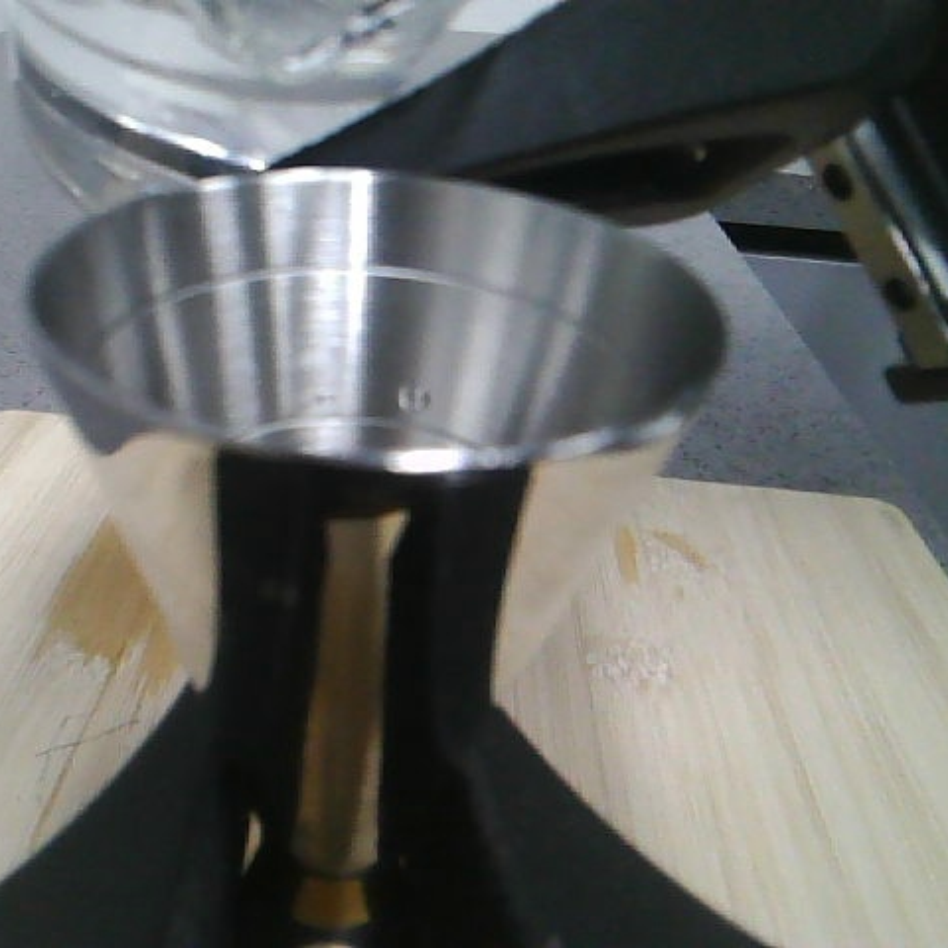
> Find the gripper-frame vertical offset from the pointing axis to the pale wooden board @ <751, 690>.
Move the gripper 5.8 cm down.
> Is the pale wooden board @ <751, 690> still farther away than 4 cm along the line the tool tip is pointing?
Yep.
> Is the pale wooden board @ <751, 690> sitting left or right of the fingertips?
Looks like right.
